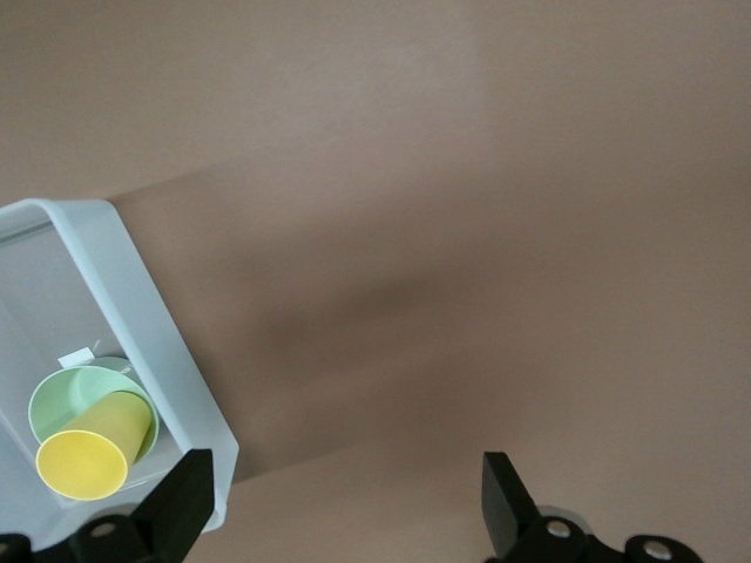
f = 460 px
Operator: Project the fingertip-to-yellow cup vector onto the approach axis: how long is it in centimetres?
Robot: Approximately 20.1 centimeters
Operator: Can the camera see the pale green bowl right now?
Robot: Yes
